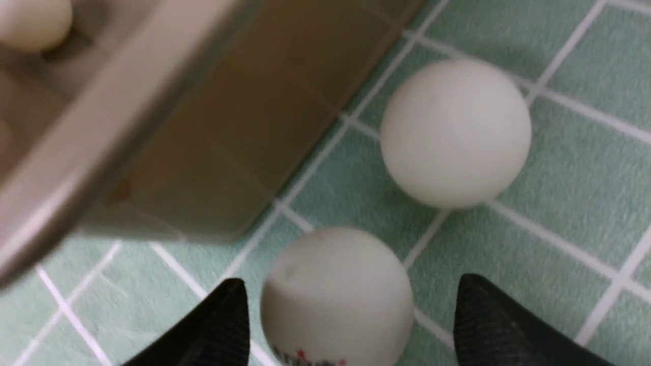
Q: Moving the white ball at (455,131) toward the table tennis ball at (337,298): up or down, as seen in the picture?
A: down
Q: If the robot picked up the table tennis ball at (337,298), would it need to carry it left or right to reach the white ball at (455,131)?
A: right
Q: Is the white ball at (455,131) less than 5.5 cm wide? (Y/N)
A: Y
